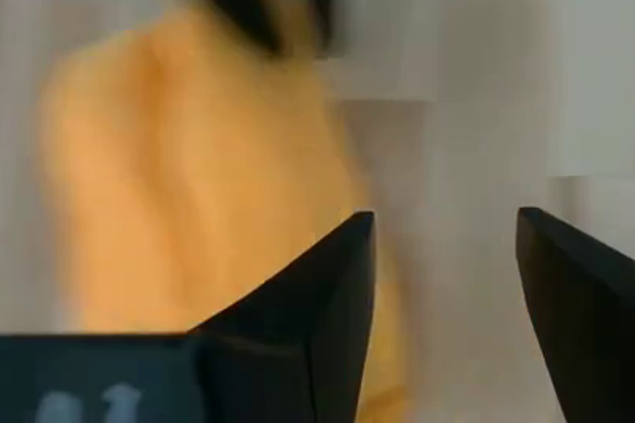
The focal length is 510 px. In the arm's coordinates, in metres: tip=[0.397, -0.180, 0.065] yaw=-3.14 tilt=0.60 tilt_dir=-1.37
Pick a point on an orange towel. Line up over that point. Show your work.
Orange towel: at (146, 195)
Spot straight below the gripper: (453, 245)
Offset right in the picture: about -0.106 m
Offset up in the picture: about 0.017 m
Picture right, in the arm's axes = (cos(yaw), sin(yaw)) = (cos(-3.14), sin(-3.14)) = (-1.000, -0.002)
Picture up, in the arm's axes = (-sin(yaw), cos(yaw)) = (0.002, -1.000)
Move = offset right * picture right + offset up * picture up = -0.106 * (-1.000, -0.002) + 0.017 * (0.002, -1.000) = (0.106, -0.017) m
Goal = tip + move = (0.397, -0.180) + (0.106, -0.017) = (0.503, -0.197) m
Length of the move = sqrt(0.106^2 + (-0.017)^2) = 0.107 m
Lined up already (within 0.02 m)? 0.107 >= 0.02, so no
